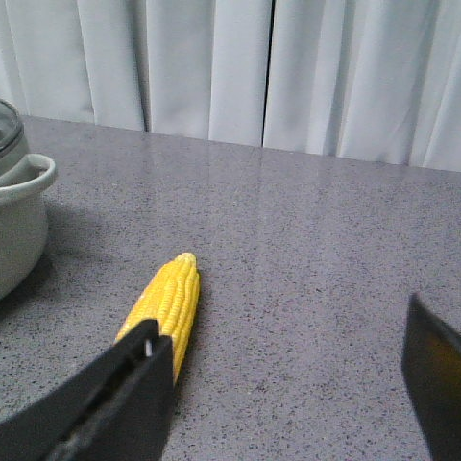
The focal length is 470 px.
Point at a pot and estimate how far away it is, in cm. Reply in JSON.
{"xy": [12, 177], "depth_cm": 37.6}
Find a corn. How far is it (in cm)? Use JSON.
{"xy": [169, 298], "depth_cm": 37.6}
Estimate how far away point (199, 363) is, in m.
0.381
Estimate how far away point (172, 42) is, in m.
0.728
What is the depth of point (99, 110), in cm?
79.7
